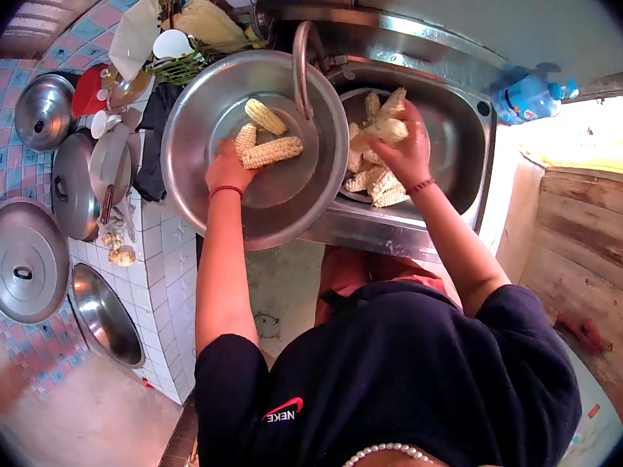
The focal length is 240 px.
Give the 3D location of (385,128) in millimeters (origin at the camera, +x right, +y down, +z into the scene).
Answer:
(114, -163, 335)

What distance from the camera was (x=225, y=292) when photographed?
0.329 meters

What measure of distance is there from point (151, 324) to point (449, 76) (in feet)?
3.844

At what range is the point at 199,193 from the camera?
50.0 cm

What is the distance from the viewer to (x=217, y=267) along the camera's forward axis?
346 mm

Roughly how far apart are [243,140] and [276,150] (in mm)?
79

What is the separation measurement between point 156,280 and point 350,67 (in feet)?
2.853

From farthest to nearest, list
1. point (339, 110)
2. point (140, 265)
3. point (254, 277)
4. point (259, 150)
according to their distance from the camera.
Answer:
point (254, 277), point (140, 265), point (259, 150), point (339, 110)

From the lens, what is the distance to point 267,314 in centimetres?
149.4

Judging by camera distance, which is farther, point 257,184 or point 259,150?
point 257,184

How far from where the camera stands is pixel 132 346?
849 mm

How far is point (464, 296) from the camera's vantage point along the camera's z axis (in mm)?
337

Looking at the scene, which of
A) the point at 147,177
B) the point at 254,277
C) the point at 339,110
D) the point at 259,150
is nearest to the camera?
the point at 339,110

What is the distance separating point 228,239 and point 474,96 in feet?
2.073

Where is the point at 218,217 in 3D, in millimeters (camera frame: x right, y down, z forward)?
(-157, -27, 385)

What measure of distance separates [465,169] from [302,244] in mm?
1017

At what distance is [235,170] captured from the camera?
1.430ft

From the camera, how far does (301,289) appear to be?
140.5cm

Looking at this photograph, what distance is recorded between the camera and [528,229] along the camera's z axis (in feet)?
3.885

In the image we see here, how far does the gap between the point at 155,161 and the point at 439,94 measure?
0.822m

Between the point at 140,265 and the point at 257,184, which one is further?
the point at 140,265

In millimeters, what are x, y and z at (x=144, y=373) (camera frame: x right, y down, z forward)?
(-794, 658, 782)
